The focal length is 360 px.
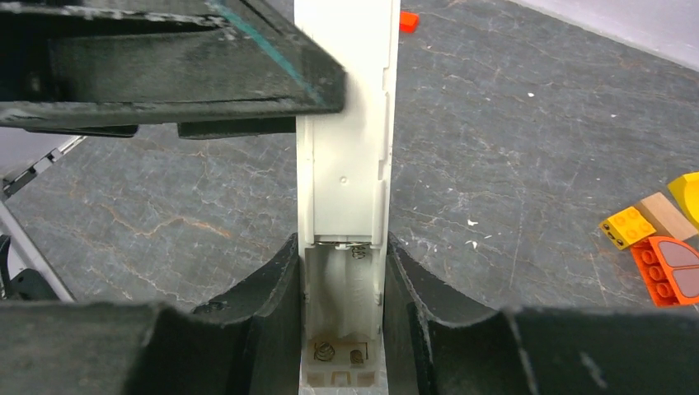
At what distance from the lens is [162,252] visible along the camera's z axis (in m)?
0.418

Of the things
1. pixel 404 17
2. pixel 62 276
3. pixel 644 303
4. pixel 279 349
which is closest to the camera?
pixel 279 349

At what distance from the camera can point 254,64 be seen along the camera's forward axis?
0.092 m

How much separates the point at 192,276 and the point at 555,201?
1.364ft

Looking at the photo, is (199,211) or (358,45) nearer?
(358,45)

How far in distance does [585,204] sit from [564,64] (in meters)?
0.210

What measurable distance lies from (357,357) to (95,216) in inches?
18.00

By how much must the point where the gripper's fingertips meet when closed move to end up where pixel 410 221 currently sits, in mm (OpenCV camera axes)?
(73, 9, 252)

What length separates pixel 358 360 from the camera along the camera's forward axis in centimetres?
13.0

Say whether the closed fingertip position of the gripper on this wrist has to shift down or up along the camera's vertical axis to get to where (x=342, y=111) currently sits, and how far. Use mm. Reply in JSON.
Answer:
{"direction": "up", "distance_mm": 43}

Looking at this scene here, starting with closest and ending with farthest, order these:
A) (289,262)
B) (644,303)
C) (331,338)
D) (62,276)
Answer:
(289,262) → (331,338) → (644,303) → (62,276)

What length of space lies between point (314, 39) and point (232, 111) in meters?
0.032

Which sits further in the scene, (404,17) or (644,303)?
(404,17)

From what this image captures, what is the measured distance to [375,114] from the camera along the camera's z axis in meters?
0.107

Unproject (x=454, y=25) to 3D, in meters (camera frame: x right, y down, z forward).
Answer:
(0.160, -0.261, 0.531)

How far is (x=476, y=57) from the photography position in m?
0.498

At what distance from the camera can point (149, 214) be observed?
442mm

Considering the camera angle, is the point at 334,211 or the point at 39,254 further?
the point at 39,254

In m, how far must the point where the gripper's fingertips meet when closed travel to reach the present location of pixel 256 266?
0.274

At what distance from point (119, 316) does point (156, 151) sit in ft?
1.694

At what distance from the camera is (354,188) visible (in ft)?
0.371

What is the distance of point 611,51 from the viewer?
479 mm

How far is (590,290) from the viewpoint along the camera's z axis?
1.149 feet

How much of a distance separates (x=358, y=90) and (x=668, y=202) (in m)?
0.408

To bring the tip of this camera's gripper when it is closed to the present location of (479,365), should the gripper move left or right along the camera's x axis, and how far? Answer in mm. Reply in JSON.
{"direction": "right", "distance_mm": 20}

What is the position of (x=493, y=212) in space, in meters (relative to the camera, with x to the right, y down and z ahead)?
(0.162, 0.016, 0.396)

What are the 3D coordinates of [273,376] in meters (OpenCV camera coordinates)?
(-0.016, 0.039, 0.078)
